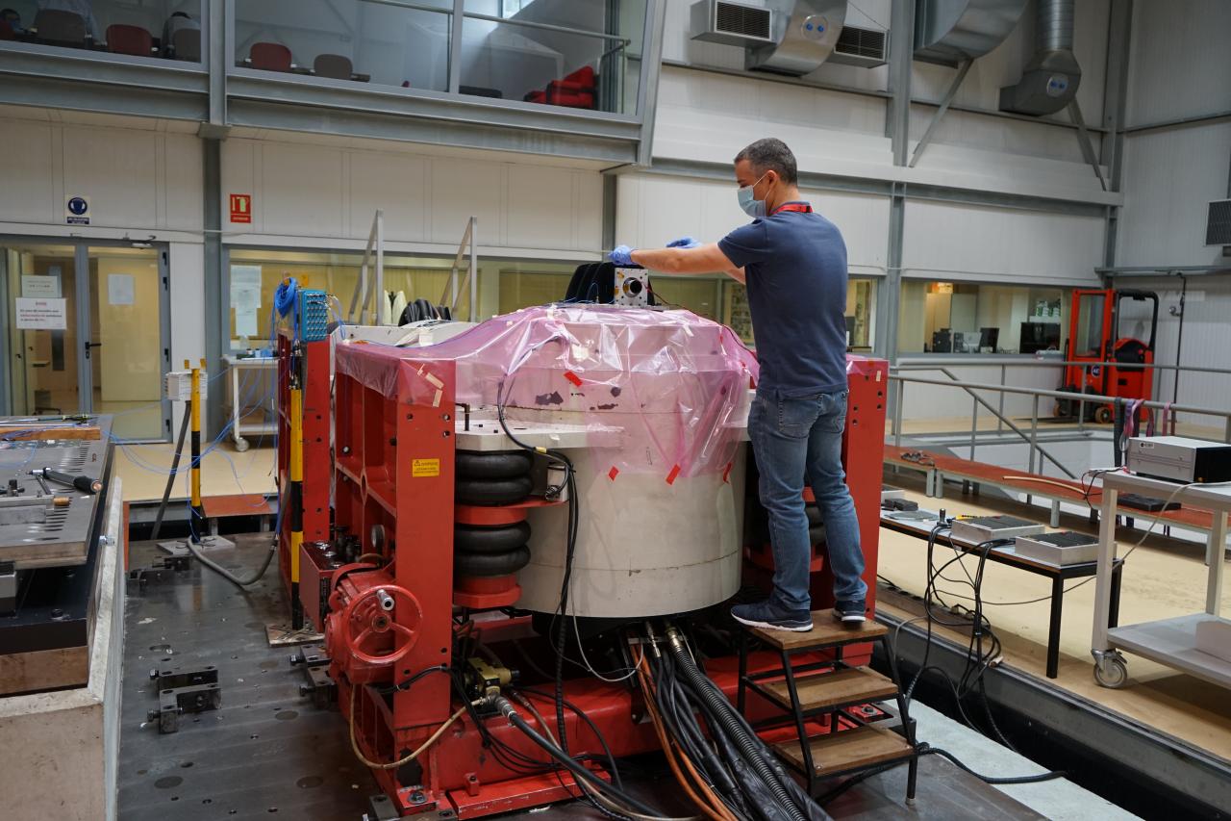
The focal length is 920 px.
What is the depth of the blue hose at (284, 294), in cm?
449.6
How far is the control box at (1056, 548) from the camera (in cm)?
393.4
